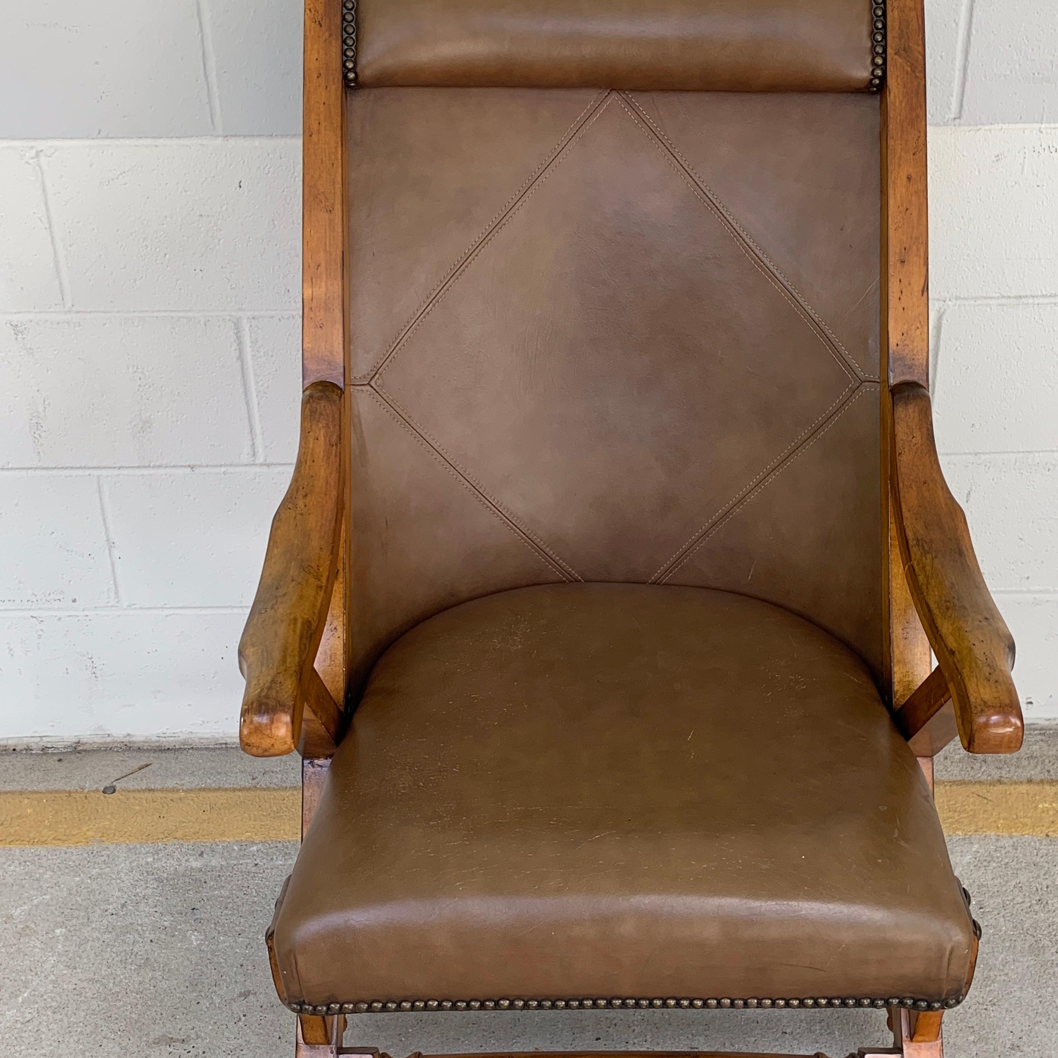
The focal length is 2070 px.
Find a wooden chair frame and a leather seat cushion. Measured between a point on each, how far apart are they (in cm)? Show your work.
Wooden chair frame: at (916, 614), depth ~ 183.1 cm
Leather seat cushion: at (620, 815), depth ~ 163.0 cm
Gap in the image plane ~ 30.3 cm
Depth gap = 183.1 - 163.0 = 20.1 cm
Total distance = sqrt(gap in the image plane**2 + depth gap**2) = sqrt(30.3**2 + 20.1**2) = 36.4 cm
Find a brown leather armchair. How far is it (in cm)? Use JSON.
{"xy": [617, 519], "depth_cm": 194.9}
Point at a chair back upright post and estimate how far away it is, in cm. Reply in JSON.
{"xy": [325, 262], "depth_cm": 186.3}
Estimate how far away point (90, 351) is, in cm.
223.5
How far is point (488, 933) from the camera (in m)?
1.585
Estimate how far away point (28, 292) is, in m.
2.203
